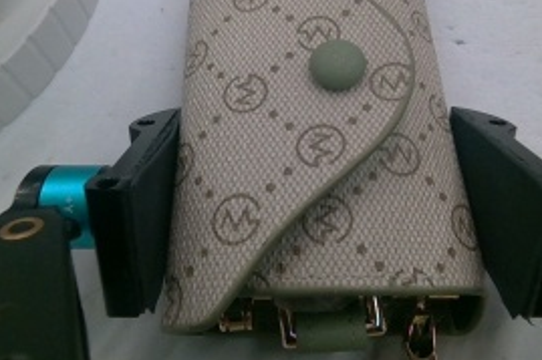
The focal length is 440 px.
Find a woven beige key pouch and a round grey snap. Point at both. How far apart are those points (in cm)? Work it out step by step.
Woven beige key pouch: at (321, 202), depth ≈ 7.1 cm
Round grey snap: at (339, 61), depth ≈ 7.7 cm
Offset in the image plane ≈ 2.4 cm
Depth offset = 7.7 − 7.1 = 0.6 cm
Straight-line distance = √(offset in the image plane² + depth offset²) = √(2.4² + 0.6²) = 2.5 cm
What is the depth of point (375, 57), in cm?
8.0
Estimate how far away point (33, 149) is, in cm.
11.0
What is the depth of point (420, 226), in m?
0.072
